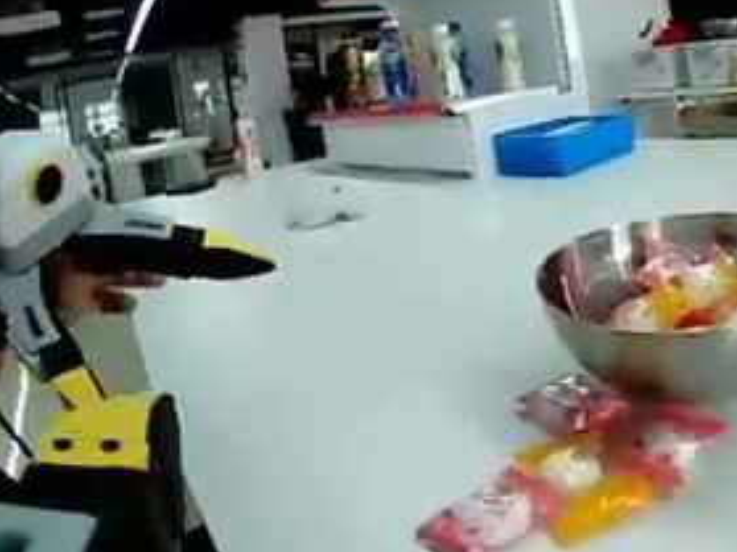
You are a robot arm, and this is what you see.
Estimate the distance from the camera to the spot at pixel [157, 521]. No need to be exact.
Answer:
0.08 metres from the camera.
I want to know how far the blue bin located at [563, 143] is from the spot at pixel [542, 423]. No need to be exact.
Answer:
That's roughly 0.78 metres.
Depth order question: does the spot at pixel [202, 231] come after the blue bin located at [563, 143] going away from the camera?
Answer:
no
what depth is the spot at pixel [231, 545] at
No need to be exact.
Answer:
I'd say 0.29 metres.
Tell me how far into the scene the spot at pixel [183, 376] sits, measured from the camera. No need to be exact.
Answer:
Somewhere near 0.51 metres.
